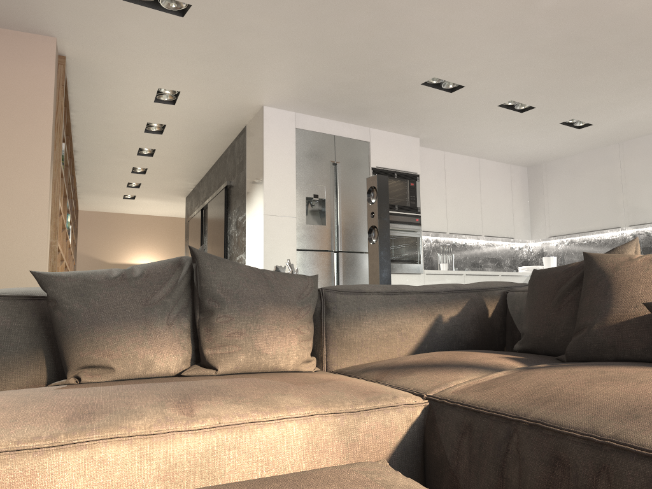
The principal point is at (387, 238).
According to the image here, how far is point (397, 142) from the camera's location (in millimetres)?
6166

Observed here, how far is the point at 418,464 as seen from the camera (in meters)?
1.30

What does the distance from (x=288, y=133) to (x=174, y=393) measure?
4.33 metres

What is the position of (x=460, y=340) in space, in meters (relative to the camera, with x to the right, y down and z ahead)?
(0.28, 0.40, 2.19)

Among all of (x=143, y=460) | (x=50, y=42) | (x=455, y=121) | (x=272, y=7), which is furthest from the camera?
(x=455, y=121)

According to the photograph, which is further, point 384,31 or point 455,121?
point 455,121

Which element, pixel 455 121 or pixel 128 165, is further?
pixel 128 165

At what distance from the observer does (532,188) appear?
7783 mm

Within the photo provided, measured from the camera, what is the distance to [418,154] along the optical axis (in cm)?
633

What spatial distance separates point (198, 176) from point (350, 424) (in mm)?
7225

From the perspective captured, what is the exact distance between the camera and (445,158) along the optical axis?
6.93 m

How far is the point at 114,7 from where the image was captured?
11.5 feet

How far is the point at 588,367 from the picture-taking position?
4.30 ft

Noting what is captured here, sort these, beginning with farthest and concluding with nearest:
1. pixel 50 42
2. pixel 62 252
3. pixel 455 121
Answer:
pixel 455 121 > pixel 62 252 > pixel 50 42

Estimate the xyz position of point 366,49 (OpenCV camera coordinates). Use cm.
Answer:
(-16, -140, 415)

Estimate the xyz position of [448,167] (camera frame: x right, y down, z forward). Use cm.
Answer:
(76, -89, 695)

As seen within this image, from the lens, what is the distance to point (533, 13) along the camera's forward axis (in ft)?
12.1

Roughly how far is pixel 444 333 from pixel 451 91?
3.36 m

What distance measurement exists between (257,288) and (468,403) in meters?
0.77

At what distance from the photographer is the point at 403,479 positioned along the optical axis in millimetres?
700

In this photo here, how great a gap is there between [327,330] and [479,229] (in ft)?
17.5

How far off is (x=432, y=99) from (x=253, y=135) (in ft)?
5.89

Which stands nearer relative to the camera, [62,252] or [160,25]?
[160,25]
